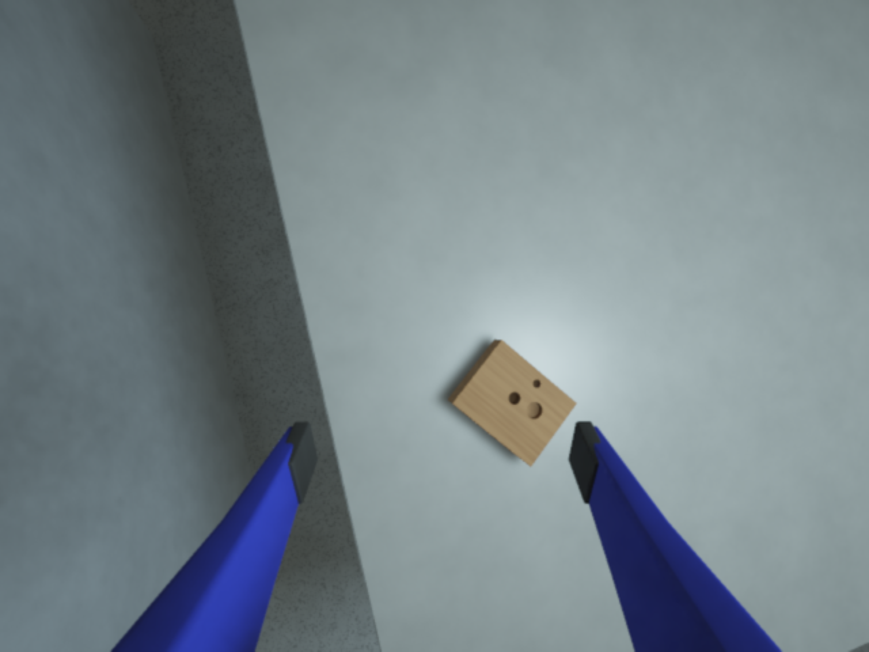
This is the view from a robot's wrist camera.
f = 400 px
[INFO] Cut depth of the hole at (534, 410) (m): 0.009
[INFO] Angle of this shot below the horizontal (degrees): 80
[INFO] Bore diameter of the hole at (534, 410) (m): 0.017
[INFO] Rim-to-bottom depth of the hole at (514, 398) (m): 0.013
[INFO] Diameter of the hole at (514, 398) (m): 0.013
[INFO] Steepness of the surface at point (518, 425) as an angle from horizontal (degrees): 0
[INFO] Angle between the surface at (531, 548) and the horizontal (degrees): 0
